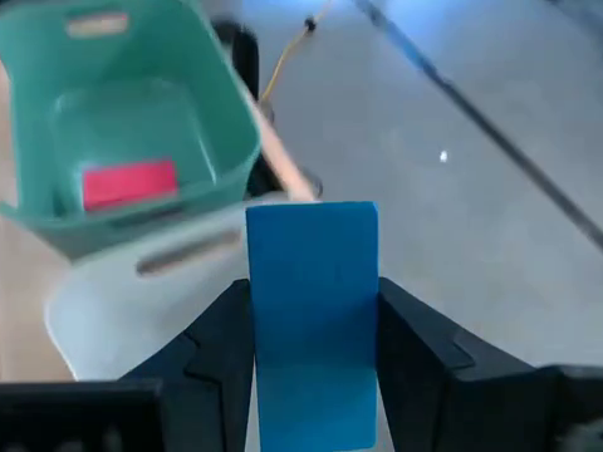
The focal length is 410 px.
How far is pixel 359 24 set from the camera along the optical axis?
206.6 centimetres

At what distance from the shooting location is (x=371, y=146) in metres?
1.582

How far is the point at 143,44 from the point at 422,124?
1.518 meters

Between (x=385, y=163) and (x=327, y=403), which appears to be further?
(x=385, y=163)

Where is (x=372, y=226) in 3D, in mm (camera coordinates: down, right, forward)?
(0, 15, 89)

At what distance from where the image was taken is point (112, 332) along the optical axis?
0.686 feet

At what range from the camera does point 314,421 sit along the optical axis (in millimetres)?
96

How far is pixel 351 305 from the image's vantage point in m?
0.091

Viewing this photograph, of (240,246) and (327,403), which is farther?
(240,246)

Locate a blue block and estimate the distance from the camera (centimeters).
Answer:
(314, 301), 9.1 centimeters

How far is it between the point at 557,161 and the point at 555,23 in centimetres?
113.5

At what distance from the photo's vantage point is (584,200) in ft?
5.234

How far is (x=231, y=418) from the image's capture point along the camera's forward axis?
0.077 metres

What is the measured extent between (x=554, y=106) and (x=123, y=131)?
6.823 feet

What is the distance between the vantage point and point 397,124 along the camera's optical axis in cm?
167.0

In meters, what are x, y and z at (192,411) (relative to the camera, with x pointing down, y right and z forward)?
(0.024, -0.014, 0.052)

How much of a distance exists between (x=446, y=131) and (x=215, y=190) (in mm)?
1652

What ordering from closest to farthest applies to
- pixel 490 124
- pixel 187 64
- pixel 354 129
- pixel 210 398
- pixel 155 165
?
pixel 210 398 → pixel 155 165 → pixel 187 64 → pixel 354 129 → pixel 490 124
